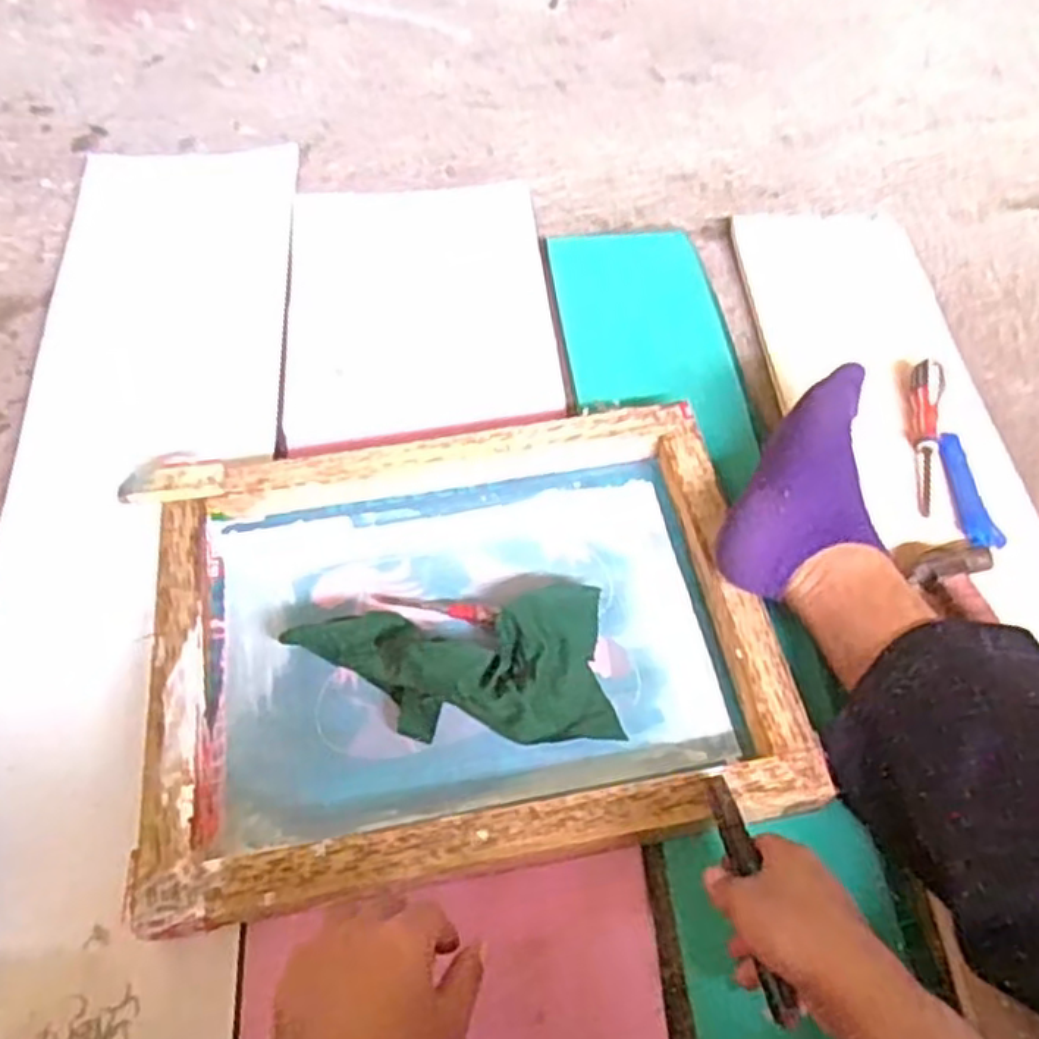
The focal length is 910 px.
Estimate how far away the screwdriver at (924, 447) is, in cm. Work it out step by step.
Edge pixels: (927, 358), (927, 518)
True size across the view ≈ 15.1 cm
Size in pixels = 518 − 358 = 160 px
Depth = focal length × true size ÷ size in pixels = 910 × 15.1 ÷ 160 = 85.9 cm
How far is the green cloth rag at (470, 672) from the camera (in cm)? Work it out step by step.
Edge pixels: (277, 639), (598, 606)
True size across the view ≈ 25.1 cm
Size in pixels = √((598 − 277)² + (639 − 606)²) = 323 px
Depth = focal length × true size ÷ size in pixels = 910 × 25.1 ÷ 323 = 70.7 cm
